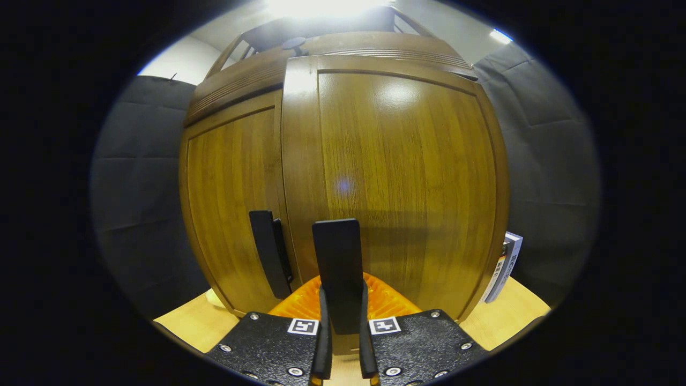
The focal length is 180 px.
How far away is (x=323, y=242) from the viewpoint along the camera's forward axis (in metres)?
0.116

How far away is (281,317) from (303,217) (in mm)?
107

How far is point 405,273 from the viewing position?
19.8 centimetres

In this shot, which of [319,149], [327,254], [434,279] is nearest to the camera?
[327,254]

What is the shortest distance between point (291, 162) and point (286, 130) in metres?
0.038

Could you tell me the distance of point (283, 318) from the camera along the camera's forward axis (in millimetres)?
63

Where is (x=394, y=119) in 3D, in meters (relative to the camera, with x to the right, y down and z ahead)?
(0.057, -0.099, 0.171)

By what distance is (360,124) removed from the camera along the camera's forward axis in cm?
17.0

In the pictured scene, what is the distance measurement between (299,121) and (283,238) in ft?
0.541

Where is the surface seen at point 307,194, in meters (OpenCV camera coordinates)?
(-0.034, -0.003, 0.158)

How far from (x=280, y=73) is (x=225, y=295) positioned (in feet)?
1.674

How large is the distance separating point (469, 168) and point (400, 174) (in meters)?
0.102

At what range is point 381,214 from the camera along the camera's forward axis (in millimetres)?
186

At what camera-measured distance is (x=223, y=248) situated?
0.782 ft

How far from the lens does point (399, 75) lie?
15.8 cm

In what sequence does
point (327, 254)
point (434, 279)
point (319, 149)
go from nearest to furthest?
point (327, 254)
point (319, 149)
point (434, 279)

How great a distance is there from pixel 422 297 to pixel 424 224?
143 mm

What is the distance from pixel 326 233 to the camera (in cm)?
11.7

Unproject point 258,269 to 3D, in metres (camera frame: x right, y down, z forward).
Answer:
(-0.142, 0.136, 0.235)

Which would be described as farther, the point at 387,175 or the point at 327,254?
the point at 387,175

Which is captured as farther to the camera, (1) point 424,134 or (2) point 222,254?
(2) point 222,254

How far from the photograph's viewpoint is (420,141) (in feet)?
0.574

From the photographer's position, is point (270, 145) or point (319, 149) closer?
point (319, 149)
